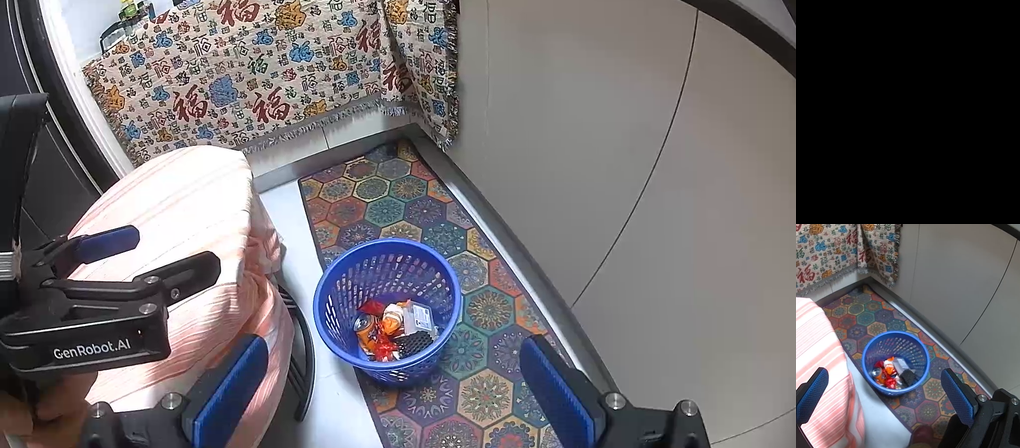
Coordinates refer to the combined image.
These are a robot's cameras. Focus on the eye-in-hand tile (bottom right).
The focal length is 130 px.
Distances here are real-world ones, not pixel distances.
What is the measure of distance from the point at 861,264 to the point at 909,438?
102.3 cm

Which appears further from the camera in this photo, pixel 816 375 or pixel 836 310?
pixel 836 310

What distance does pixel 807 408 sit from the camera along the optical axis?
5.9 cm

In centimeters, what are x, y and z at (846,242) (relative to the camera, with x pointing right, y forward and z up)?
(-35.9, 64.3, 59.7)

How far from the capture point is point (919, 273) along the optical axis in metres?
0.623

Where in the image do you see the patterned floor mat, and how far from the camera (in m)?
(872, 316), 0.894 m

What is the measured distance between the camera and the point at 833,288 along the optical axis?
0.838 m

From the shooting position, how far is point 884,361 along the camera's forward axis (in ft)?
2.011

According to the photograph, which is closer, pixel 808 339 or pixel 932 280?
pixel 808 339

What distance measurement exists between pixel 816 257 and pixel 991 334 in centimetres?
98.4

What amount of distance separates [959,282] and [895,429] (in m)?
0.662

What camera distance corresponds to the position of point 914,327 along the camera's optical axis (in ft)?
2.855

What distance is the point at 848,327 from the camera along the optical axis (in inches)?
32.28

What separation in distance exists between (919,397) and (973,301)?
489 millimetres

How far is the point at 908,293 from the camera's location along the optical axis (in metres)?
0.782

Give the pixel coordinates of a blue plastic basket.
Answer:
(918, 347)

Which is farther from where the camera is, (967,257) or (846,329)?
(846,329)

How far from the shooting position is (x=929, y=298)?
675 millimetres

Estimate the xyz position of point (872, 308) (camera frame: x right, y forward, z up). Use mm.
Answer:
(-255, 946, 198)

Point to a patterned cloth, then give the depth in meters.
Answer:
(797,258), 0.489 meters
